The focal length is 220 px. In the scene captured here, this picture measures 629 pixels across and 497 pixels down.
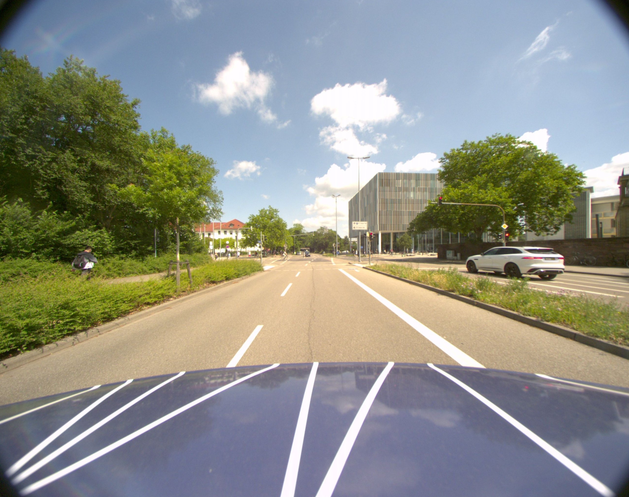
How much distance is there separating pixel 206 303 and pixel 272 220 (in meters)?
47.7

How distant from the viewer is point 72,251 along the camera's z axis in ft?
35.6

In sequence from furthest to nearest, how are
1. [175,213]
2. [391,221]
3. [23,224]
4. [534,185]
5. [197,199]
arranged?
1. [391,221]
2. [534,185]
3. [23,224]
4. [197,199]
5. [175,213]

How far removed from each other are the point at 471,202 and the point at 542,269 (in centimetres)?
1628

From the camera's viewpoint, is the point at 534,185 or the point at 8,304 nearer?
the point at 8,304

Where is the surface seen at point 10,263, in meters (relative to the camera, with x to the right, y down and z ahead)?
(-11.59, 0.58, 8.57)

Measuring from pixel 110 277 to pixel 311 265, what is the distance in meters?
17.0

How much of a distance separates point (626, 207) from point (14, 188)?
51335mm

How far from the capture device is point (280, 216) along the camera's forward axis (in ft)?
184

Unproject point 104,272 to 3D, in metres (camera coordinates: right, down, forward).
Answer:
(-10.85, 1.24, 11.59)

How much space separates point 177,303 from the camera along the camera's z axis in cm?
698

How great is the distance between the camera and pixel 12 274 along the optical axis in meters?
8.08

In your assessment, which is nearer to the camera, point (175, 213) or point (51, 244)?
point (175, 213)

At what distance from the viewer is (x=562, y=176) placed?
22636mm

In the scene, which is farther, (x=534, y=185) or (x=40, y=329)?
(x=534, y=185)

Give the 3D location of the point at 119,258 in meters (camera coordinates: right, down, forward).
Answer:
(-11.81, 0.62, 13.59)

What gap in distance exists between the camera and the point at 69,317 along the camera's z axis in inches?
157

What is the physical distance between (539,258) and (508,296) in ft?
19.7

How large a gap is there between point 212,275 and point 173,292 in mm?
2351

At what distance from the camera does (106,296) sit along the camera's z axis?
5.57 m

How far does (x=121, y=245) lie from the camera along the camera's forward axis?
13.7m

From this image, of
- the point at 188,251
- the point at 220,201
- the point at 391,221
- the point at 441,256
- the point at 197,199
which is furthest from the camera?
the point at 391,221

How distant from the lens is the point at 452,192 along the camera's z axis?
2820 cm
